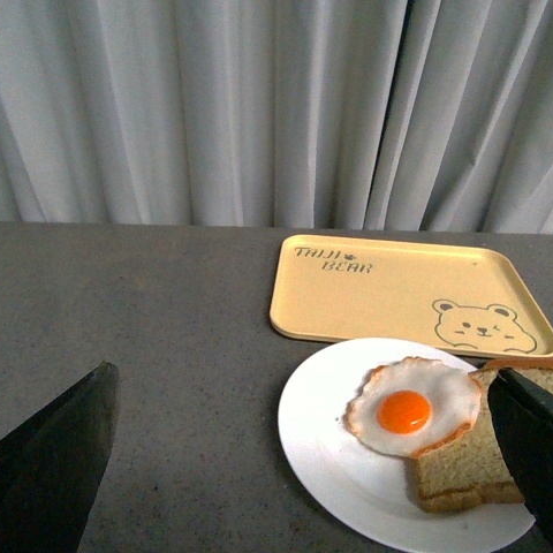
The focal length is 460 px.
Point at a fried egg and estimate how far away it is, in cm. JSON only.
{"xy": [415, 403], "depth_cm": 35.8}
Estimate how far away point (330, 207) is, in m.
0.730
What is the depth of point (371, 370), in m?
0.423
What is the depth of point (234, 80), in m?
0.607
